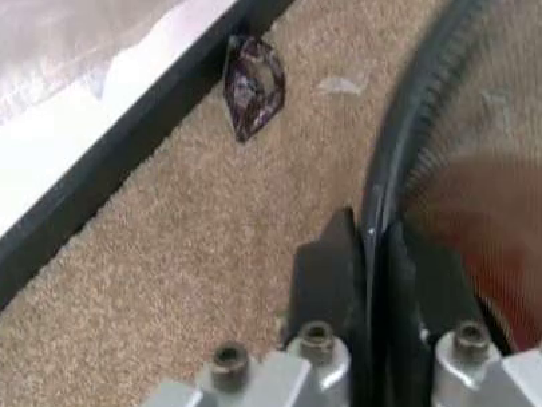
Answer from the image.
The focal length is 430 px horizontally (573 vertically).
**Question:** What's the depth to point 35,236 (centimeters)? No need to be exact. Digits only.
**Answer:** 33

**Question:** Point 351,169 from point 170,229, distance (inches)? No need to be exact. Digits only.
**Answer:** 6

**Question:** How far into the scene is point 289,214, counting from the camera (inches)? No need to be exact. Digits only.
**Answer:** 15

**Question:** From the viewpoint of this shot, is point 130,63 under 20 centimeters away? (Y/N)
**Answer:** N.

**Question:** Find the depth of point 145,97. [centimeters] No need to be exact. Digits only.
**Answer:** 34

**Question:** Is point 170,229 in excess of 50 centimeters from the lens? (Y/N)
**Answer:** N.

